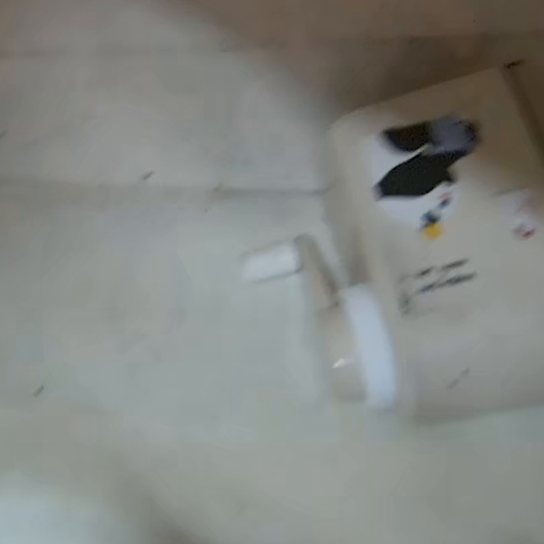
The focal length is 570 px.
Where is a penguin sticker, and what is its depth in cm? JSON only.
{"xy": [419, 150], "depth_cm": 16.8}
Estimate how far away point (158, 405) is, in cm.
18.2
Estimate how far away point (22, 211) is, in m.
0.239
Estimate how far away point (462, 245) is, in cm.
15.4
